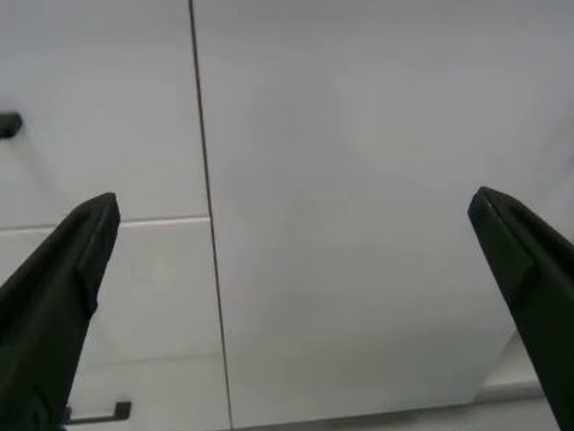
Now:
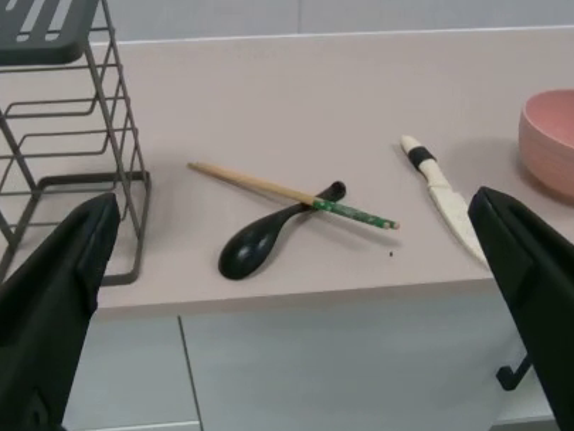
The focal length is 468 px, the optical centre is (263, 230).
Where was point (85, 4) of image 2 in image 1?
out of view
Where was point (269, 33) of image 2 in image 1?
out of view
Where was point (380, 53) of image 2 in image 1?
out of view
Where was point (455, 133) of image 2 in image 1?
out of view
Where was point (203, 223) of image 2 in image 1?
out of view
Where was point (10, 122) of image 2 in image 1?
out of view
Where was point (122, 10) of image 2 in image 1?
out of view
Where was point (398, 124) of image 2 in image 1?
out of view
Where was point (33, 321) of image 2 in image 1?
on the gripper
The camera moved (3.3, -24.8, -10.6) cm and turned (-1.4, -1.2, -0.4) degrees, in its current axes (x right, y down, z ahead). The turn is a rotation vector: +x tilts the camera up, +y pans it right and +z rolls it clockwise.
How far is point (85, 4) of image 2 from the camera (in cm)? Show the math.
In image 1: out of view, so can't triangulate
Estimated depth ~ 29.4 cm
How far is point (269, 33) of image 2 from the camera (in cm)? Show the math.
In image 1: out of view, so can't triangulate
Estimated depth ~ 84.1 cm
